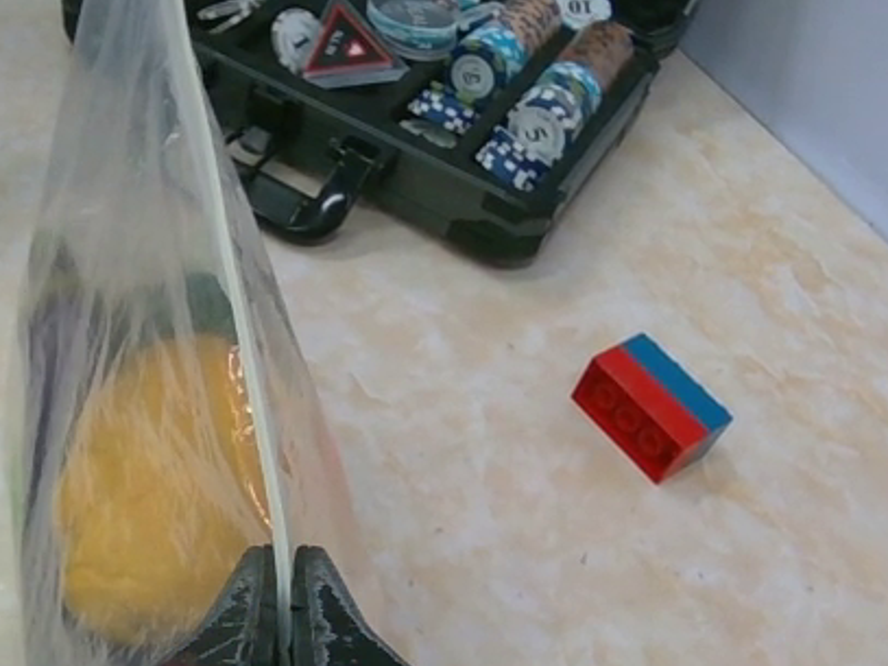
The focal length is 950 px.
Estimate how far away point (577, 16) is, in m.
0.616
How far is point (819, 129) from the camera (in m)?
0.677
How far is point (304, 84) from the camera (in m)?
0.536
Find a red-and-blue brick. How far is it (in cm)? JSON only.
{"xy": [644, 400], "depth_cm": 45.6}
